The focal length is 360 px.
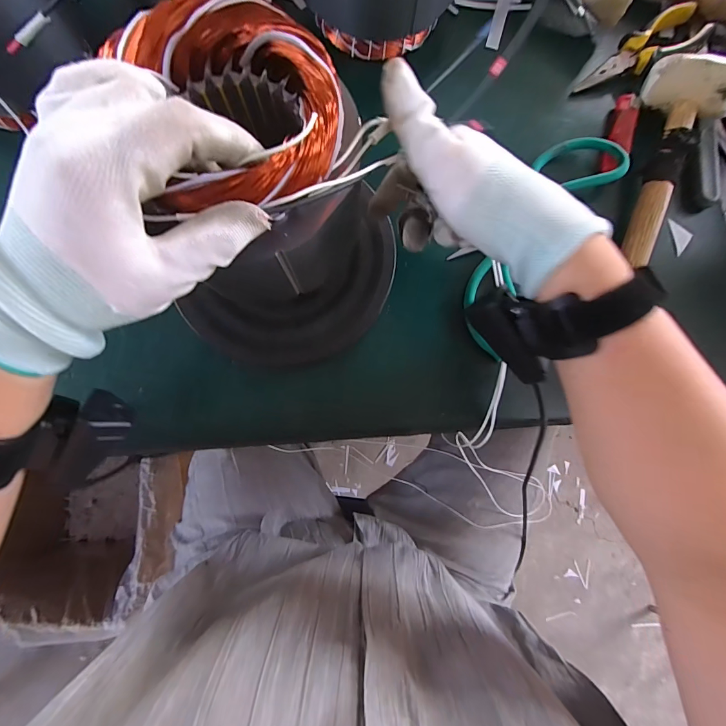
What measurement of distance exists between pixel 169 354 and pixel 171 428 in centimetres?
6.4

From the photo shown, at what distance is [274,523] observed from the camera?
0.437 metres

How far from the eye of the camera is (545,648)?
30.7 cm

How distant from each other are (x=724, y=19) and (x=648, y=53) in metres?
0.114

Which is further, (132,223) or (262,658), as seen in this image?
(262,658)

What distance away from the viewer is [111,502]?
888 millimetres

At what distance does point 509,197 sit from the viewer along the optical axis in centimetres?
19.1

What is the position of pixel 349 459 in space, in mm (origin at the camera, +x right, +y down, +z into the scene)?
(-40, 280, 1053)

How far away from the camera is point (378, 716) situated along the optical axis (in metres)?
0.184

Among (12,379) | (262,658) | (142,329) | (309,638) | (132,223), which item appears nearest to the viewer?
(132,223)

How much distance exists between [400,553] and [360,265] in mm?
265

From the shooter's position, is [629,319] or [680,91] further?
[680,91]

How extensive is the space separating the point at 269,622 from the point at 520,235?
11.02 inches

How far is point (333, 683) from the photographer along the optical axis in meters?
0.202

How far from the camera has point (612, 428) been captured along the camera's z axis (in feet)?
0.650

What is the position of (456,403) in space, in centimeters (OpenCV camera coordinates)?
(8.3, 3.6, 32.0)

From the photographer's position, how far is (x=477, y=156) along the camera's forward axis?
0.196 metres

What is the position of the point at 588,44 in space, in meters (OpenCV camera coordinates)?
(0.241, -0.340, 0.387)

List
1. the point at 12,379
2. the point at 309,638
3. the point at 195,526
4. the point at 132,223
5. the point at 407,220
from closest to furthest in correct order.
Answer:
the point at 132,223
the point at 12,379
the point at 309,638
the point at 407,220
the point at 195,526

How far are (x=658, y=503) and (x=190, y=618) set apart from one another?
1.036 ft

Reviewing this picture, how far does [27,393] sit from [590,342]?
301mm

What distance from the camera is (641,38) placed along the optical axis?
360 millimetres

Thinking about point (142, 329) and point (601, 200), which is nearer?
point (142, 329)
